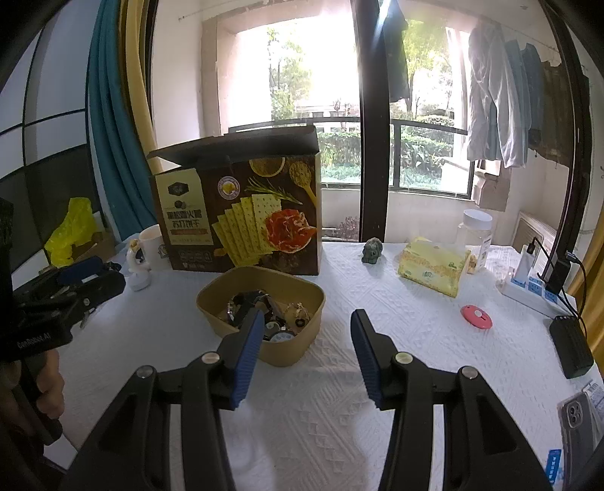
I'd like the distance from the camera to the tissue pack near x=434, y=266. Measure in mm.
346 mm
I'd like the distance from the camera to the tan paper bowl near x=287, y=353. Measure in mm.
242 mm
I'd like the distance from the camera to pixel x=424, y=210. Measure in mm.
1853 mm
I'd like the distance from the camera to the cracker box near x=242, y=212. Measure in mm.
377 mm
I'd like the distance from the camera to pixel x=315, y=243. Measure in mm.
394 mm
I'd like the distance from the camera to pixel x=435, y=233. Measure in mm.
1915 mm
